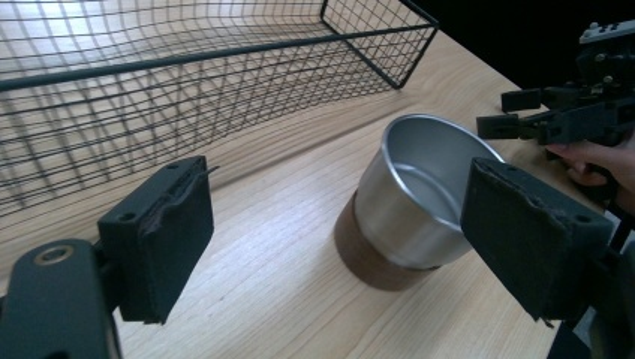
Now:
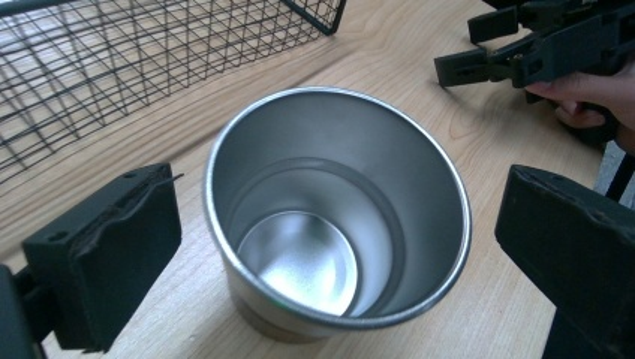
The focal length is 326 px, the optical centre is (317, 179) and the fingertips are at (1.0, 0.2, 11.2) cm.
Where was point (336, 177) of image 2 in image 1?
[422, 178]
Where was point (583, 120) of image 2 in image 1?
[589, 179]
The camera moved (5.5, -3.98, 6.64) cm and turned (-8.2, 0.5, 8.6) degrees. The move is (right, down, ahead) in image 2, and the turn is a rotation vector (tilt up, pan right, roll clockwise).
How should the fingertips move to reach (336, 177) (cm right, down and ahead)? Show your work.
Same point in image 1: (422, 178)
Lens distortion: small
With the camera's turn undone = (422, 178) rotated by (8.2, -0.5, -8.6) degrees = (415, 115)
Parallax in x = 415 - 336 = 79 px
Pixels from centre = 415 - 317 = 98 px
Depth = (focal length × move right - pixels from centre × move ahead) / parallax = (326 × 5.5 - 98 × 6.64) / 79 = (1793 - 650.72) / 79 = 1142.28 / 79 = 14.5 cm
Right of the camera = (x - centre x) × depth / focal length = (336 - 317) × 14.5 / 326 = 0.8 cm
Down from the camera = (y - centre y) × depth / focal length = (177 - 179) × 14.5 / 326 = -0.1 cm
Offset = (right, down, depth) - fingertips = (0.8, -0.1, 14.5) - (1.0, 0.2, 11.2) = (-0.2, -0.3, 3.3) cm
Between the fingers? no
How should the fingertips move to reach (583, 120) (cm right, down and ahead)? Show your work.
Same point in image 1: (589, 179)
Lens distortion: small
With the camera's turn undone = (589, 179) rotated by (8.2, -0.5, -8.6) degrees = (583, 91)
Parallax in y = 91 - 120 = -29 px
Pixels from centre = 91 - 179 = -88 px
Depth = (focal length × move down - pixels from centre × move ahead) / parallax = (326 × (-3.98) - (-88) × 6.64) / (-29) = (-1297.48 - (-584.32)) / (-29) = -713.16 / (-29) = 24.6 cm
Right of the camera ≈ 20.3 cm
Down from the camera ≈ -4.6 cm
Offset = (right, down, depth) - fingertips = (20.3, -4.6, 24.6) - (1.0, 0.2, 11.2) = (19.3, -4.8, 13.4) cm
Between the fingers? no
